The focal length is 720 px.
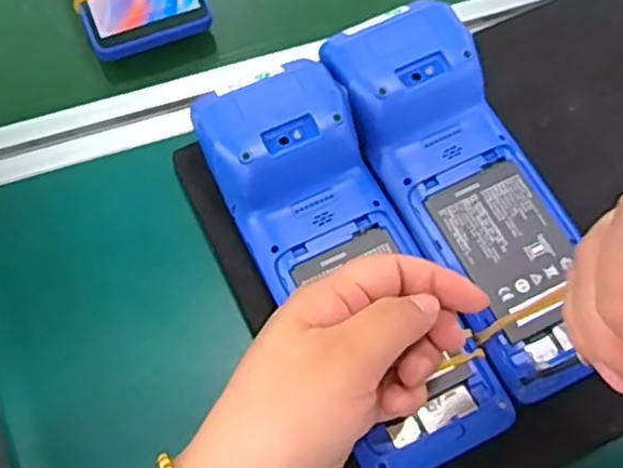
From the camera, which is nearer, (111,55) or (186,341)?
(186,341)

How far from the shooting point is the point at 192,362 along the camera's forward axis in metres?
0.39

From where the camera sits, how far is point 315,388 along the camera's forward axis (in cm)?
26.9

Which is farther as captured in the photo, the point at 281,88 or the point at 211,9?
the point at 211,9

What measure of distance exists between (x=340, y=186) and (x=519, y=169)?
10.2 centimetres

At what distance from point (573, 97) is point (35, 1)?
14.31 inches

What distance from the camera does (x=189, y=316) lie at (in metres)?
0.40

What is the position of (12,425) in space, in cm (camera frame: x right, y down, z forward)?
(-15.7, 10.0, 37.1)

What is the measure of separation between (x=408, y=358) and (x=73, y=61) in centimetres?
30.6

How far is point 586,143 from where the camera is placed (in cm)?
44.3

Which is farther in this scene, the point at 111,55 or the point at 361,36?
the point at 111,55

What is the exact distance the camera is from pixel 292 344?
28.3 cm

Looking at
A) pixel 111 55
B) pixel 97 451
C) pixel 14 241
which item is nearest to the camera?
pixel 97 451

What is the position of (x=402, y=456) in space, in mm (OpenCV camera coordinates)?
(42, 105, 347)

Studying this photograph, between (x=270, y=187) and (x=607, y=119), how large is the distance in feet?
0.71

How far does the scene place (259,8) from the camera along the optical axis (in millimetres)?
498

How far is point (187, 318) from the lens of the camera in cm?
40.2

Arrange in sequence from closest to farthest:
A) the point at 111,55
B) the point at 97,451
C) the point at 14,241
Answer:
the point at 97,451
the point at 14,241
the point at 111,55

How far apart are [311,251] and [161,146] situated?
0.401 feet

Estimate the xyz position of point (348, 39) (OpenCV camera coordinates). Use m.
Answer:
(0.020, -0.112, 0.412)

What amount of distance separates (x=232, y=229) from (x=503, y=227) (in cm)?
14.8

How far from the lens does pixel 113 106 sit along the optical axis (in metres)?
0.47

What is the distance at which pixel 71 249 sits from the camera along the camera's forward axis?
405 millimetres
